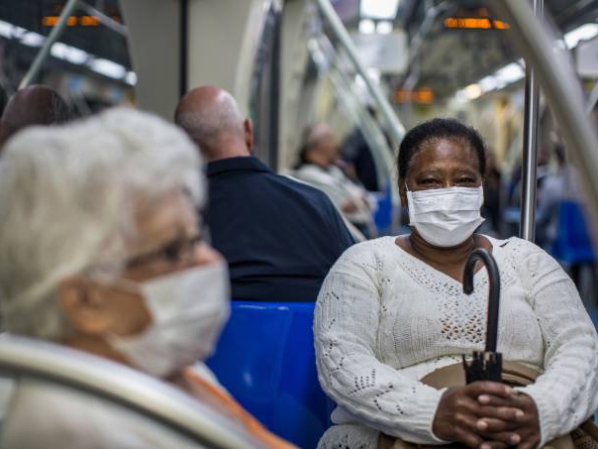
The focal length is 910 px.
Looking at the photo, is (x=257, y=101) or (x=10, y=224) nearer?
(x=10, y=224)

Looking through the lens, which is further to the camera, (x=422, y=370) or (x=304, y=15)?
(x=304, y=15)

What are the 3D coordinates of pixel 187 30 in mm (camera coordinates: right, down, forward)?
(-579, -1009, 4710)

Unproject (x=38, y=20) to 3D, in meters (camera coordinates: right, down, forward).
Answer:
(-1.02, -0.80, 3.54)

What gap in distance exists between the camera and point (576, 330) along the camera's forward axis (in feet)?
7.29

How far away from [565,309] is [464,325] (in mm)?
259

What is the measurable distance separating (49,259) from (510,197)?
11.3 metres

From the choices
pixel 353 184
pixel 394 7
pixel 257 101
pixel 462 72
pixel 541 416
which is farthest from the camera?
pixel 462 72

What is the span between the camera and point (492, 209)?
9.72 meters

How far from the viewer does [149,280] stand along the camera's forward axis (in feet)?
3.98

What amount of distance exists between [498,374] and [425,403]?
178 millimetres

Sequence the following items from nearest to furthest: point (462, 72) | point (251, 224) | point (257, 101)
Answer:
point (251, 224), point (257, 101), point (462, 72)

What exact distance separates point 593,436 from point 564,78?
4.04 ft

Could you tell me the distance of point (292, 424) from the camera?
7.88ft

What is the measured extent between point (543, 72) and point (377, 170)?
9.35 meters

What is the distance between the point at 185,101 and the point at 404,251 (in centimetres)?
116

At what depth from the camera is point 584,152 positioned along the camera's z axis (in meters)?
1.16

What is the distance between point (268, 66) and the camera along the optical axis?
23.1ft

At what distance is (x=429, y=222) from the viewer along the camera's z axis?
93.1 inches

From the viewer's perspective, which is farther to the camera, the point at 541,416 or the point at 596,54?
the point at 596,54

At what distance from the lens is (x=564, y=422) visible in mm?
2044

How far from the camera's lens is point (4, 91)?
118 inches

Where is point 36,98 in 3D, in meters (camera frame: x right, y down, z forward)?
(-0.85, -0.41, 2.94)
